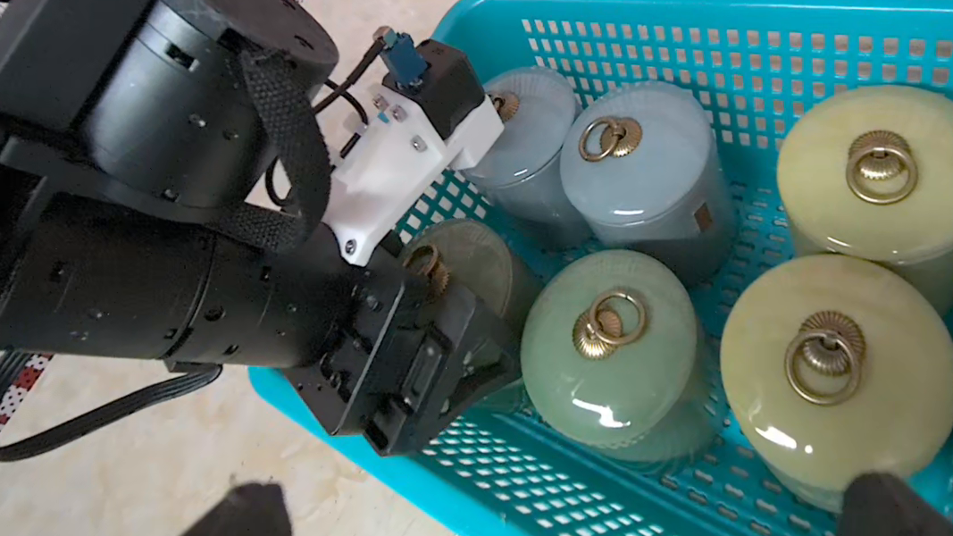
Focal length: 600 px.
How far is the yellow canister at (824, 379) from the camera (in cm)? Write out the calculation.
Physical span ~ 7.9 cm
Edges: (738, 423), (942, 321)
Span in the image = sqrt((942 - 738)**2 + (423 - 321)**2) = 228 px
Depth = focal length * physical span / span in the image = 600 * 7.9 / 228 = 20.8 cm
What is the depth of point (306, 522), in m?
0.380
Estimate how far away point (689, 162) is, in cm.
29.3
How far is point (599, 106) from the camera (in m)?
0.332
